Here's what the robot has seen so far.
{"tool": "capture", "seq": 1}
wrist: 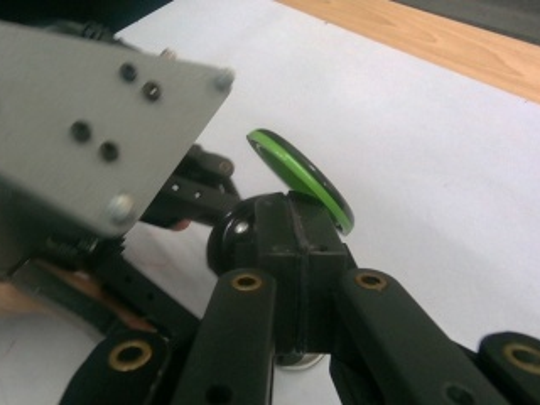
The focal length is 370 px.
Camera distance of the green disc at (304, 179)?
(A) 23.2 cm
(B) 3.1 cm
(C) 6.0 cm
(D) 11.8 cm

(D) 11.8 cm

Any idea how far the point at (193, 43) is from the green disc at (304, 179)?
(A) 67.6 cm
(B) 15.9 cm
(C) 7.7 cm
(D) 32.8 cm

(D) 32.8 cm

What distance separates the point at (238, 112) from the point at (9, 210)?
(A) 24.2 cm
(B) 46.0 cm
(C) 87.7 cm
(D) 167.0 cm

(A) 24.2 cm

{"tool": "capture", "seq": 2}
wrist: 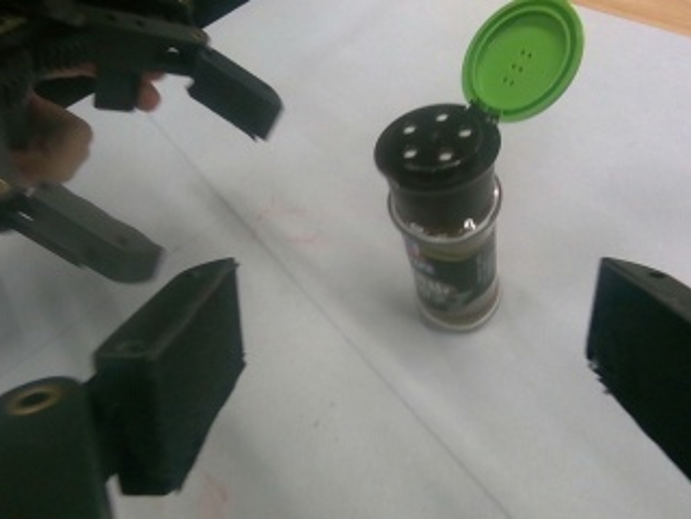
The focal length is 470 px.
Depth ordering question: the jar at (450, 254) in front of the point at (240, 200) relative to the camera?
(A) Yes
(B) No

(A) Yes

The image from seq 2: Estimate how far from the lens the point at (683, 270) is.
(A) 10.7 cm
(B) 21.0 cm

(B) 21.0 cm

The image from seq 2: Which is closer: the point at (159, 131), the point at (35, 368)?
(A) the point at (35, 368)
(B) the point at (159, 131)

(A) the point at (35, 368)

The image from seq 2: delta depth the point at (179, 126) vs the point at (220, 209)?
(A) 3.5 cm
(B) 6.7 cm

(B) 6.7 cm

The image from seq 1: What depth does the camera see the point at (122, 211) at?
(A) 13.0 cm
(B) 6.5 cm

(B) 6.5 cm

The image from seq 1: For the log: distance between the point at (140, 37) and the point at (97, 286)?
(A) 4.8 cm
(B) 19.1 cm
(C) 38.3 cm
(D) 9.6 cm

(C) 38.3 cm

